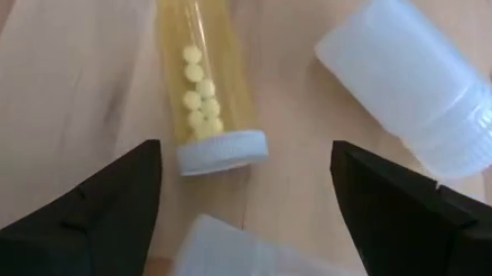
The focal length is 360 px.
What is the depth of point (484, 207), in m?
0.07
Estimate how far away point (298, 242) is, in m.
0.12
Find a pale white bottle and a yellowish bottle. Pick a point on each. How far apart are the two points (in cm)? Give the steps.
Pale white bottle: pixel (418, 82), depth ≈ 10.5 cm
Yellowish bottle: pixel (202, 81), depth ≈ 11.0 cm
Difference in the image plane ≈ 6.4 cm
Depth difference = 11.0 - 10.5 = 0.5 cm
Total distance = √(difference in the image plane² + depth difference²) = √(6.4² + 0.5²) = 6.4 cm
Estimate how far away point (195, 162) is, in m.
0.10
